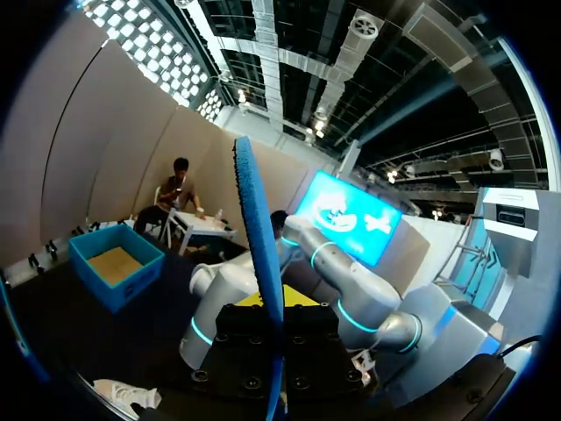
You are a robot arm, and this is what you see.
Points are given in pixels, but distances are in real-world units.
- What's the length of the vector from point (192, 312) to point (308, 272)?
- That's roughly 5.5 feet.
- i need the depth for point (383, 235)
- Depth: 5.4 feet.
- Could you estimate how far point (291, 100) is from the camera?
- Depth: 19.1 feet.
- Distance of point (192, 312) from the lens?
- I'd estimate 2.2 feet.
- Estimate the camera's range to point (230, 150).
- That's 8.1 feet.
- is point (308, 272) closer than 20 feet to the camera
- yes
